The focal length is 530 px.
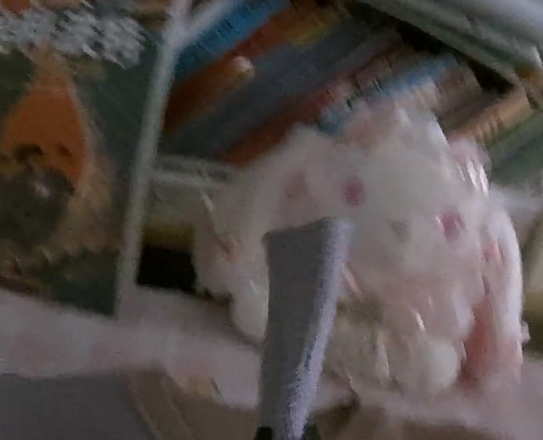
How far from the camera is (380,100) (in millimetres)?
425

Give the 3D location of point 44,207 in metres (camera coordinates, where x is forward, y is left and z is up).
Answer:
(0.330, 0.151, 0.013)

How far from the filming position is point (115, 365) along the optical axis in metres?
0.30

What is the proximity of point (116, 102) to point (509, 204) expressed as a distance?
33.9 centimetres

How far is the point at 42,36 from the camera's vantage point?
0.31 meters

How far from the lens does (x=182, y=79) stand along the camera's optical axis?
1.370 feet

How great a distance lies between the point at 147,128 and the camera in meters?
0.32

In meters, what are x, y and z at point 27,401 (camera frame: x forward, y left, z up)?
(0.254, 0.135, -0.095)

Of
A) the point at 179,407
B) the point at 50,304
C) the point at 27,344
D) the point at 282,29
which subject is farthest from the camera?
the point at 282,29

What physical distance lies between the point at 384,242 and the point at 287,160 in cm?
8.5

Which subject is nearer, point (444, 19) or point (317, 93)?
point (444, 19)

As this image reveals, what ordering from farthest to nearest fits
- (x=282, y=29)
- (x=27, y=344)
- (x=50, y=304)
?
(x=282, y=29) > (x=50, y=304) > (x=27, y=344)

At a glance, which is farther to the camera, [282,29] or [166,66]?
[282,29]

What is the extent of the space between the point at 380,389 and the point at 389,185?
0.13 meters

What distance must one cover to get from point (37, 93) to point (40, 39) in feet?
0.12

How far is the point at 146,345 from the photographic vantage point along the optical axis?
0.33 metres

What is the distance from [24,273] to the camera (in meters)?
0.34

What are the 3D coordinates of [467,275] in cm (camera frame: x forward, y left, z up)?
(31.3, -12.3, -3.2)

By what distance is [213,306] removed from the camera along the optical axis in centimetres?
38.2

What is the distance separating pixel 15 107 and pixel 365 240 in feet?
0.81

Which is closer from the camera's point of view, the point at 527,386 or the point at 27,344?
the point at 27,344

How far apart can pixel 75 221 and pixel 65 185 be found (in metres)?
0.02

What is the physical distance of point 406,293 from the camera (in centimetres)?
31.4
